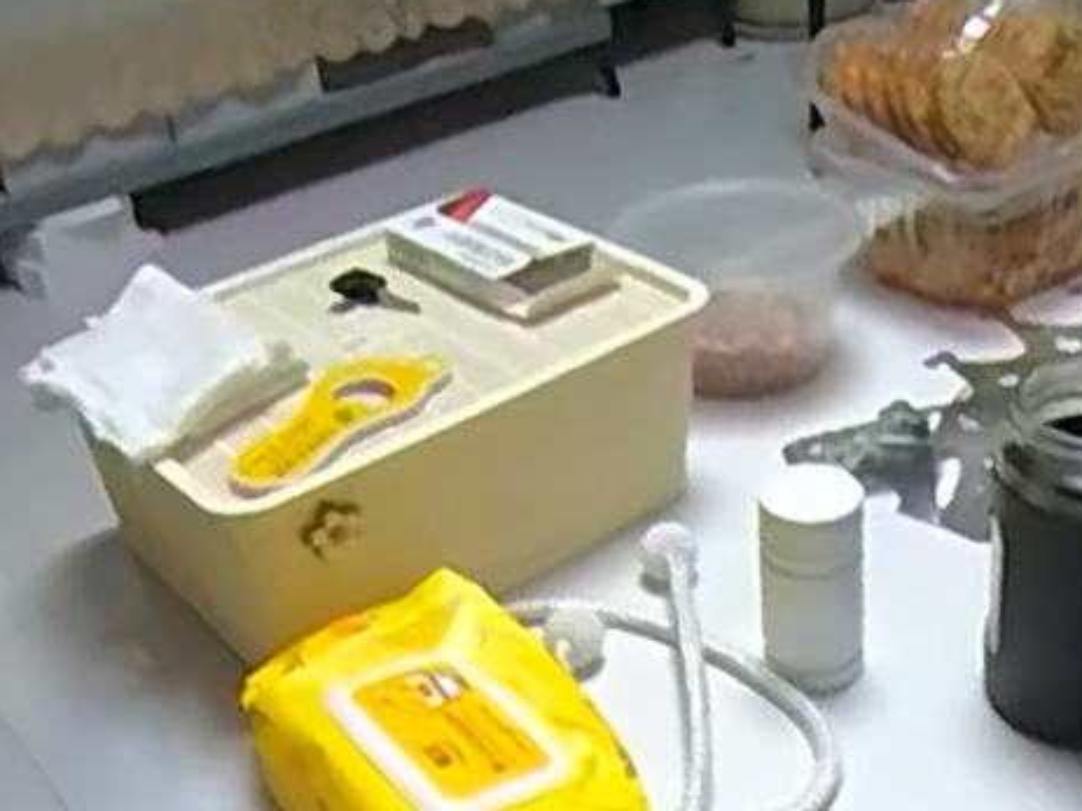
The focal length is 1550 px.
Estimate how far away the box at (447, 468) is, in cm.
75.1
